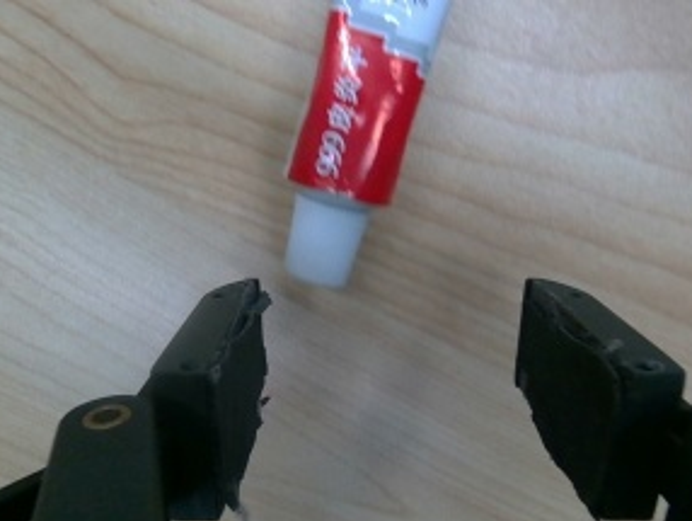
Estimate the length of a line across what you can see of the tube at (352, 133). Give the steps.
Actual size ≈ 1.9 cm
Edge pixels: (304, 119), (406, 150)
Size in the image = √((406 - 304)² + (150 - 119)²) = 107 px
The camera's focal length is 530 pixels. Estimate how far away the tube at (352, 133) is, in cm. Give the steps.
Distance = focal length × actual size / size in the image = 530 × 1.9 / 107 = 9.4 cm
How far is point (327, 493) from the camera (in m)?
0.145
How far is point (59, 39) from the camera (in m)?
0.104
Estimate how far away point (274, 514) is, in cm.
14.7
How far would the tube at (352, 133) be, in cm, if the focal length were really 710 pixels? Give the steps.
Distance = focal length × actual size / size in the image = 710 × 1.9 / 107 = 12.6 cm
